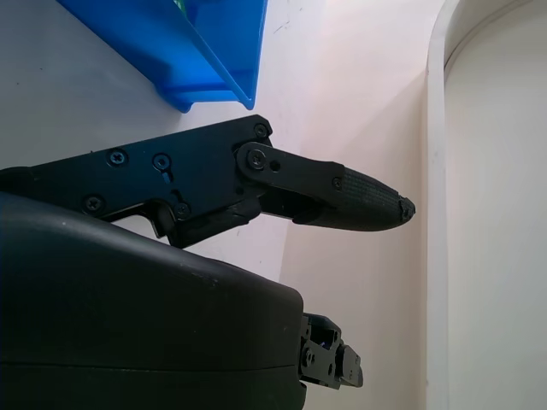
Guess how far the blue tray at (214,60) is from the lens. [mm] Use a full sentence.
From the viewpoint of this photo, the blue tray at (214,60) is 220 mm away.
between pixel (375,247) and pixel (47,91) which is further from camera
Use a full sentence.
Of pixel (375,247) and pixel (47,91), the one farther from the camera is pixel (375,247).
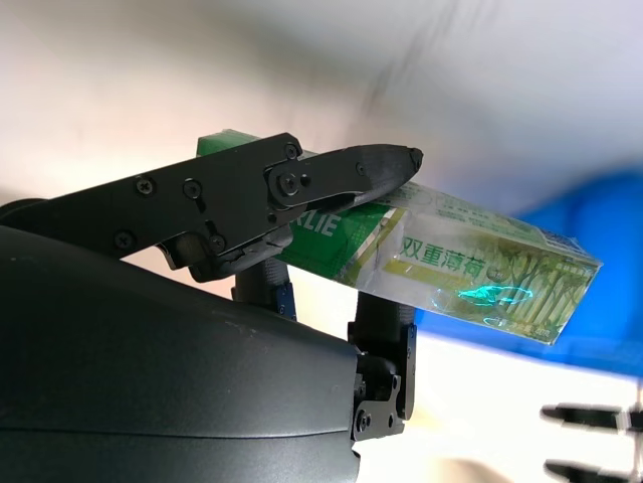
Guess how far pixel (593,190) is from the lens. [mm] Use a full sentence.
From the viewpoint of this photo, pixel (593,190) is 185 mm away.
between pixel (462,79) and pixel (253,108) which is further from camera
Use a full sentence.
Of pixel (462,79) and pixel (253,108), the one farther from the camera is pixel (253,108).
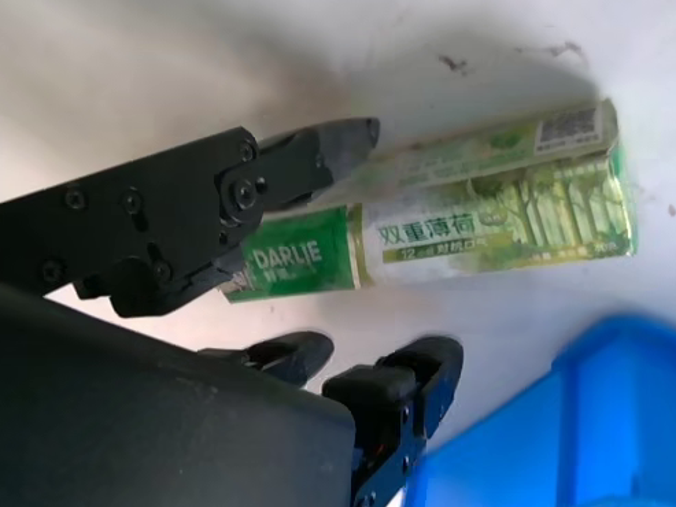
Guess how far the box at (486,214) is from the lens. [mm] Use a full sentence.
From the viewpoint of this photo, the box at (486,214) is 150 mm away.
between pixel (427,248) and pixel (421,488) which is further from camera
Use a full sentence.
Of pixel (427,248) and pixel (421,488), the one farther from the camera is pixel (421,488).
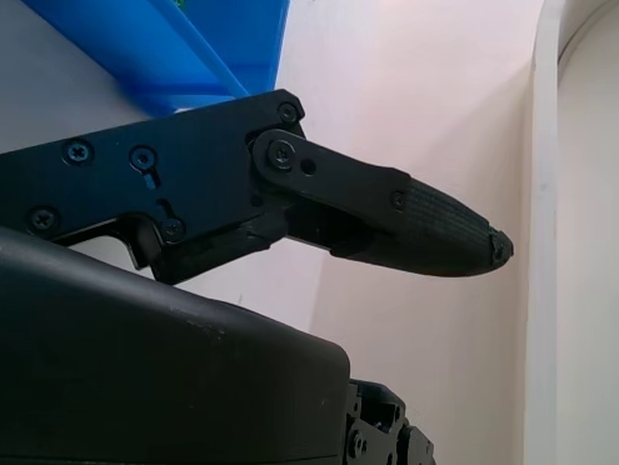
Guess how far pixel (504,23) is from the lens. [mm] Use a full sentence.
From the viewpoint of this photo, pixel (504,23) is 838 mm away.
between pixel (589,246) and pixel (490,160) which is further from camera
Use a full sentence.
Of pixel (589,246) and pixel (490,160), the one farther from the camera is pixel (490,160).
